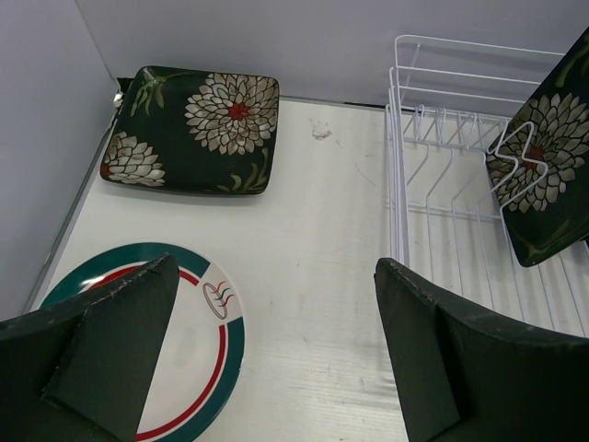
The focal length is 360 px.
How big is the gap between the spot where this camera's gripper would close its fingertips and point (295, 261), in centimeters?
24.6

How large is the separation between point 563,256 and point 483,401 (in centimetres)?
45.0

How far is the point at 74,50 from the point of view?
1.413 ft

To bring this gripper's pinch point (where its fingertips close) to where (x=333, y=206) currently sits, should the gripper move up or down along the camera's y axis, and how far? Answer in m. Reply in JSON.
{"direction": "up", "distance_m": 0.038}

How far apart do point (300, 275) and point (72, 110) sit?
0.34 metres

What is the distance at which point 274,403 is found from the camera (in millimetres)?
326

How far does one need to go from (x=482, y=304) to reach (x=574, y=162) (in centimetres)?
16.4

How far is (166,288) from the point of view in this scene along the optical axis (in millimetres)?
139

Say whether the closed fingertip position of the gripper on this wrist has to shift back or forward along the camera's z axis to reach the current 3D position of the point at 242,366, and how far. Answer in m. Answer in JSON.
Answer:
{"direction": "forward", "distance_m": 0.190}

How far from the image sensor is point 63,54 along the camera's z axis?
41.4cm

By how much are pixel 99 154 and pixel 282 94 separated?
0.27m

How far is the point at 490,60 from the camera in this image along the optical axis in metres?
0.46

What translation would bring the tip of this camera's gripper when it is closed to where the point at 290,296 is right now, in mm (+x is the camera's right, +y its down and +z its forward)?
(8, 57, 225)

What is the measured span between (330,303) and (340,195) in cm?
13.4

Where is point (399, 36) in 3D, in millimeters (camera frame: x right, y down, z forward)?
(138, -231, 441)

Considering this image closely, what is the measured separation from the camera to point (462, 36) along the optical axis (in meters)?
0.44

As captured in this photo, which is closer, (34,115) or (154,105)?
(34,115)

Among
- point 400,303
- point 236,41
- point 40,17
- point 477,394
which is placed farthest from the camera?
point 236,41

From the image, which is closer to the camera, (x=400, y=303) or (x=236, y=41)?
(x=400, y=303)

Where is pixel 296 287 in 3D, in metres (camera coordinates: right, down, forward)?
(0.010, 0.066, 0.380)

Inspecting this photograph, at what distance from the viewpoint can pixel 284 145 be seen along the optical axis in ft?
1.54

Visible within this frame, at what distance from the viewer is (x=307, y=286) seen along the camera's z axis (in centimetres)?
38.0

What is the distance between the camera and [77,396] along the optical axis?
0.269 feet

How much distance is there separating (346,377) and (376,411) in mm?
39

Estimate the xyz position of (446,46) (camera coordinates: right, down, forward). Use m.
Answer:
(0.200, -0.223, 0.449)

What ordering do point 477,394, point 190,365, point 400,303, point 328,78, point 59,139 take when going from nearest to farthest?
point 477,394
point 400,303
point 190,365
point 59,139
point 328,78
